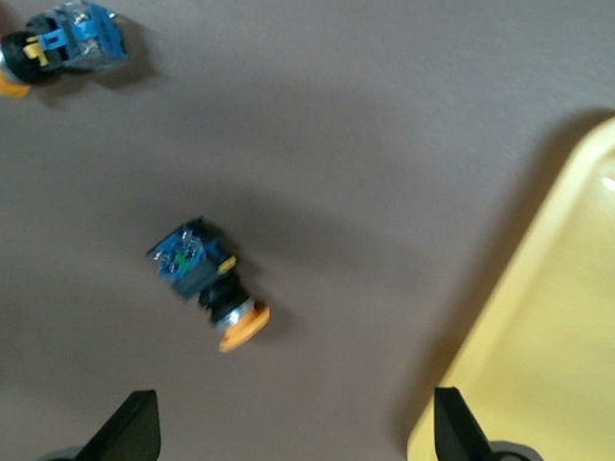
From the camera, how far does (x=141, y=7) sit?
28.5 centimetres

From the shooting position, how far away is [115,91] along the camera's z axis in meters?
0.301

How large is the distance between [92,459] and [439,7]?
0.261m

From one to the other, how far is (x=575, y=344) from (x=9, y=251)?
1.294 ft

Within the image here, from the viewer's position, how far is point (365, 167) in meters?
0.285

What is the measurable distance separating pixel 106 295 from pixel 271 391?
13.6cm

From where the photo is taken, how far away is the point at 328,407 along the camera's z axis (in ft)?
1.086

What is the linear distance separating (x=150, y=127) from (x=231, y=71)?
0.065m

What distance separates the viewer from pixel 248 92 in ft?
0.941

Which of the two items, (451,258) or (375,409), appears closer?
(451,258)

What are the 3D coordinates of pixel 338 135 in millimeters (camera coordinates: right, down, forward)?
(19, -58, 284)

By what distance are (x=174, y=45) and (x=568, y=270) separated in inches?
10.94

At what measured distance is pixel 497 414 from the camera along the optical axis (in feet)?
1.016

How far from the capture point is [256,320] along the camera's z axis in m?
0.297

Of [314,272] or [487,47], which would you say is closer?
[487,47]

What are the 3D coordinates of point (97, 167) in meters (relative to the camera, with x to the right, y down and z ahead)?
(-0.140, -0.042, 0.317)

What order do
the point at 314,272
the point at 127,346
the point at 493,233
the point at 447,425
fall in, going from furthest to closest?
the point at 127,346, the point at 314,272, the point at 493,233, the point at 447,425

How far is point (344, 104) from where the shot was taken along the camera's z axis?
278 mm

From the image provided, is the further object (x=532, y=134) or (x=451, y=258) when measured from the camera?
(x=451, y=258)

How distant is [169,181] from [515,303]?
22.6 centimetres

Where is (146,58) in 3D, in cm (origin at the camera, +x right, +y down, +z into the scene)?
(-9.9, -10.7, 29.3)

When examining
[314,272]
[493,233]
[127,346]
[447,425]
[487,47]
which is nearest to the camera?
[447,425]

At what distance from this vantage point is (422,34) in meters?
0.261
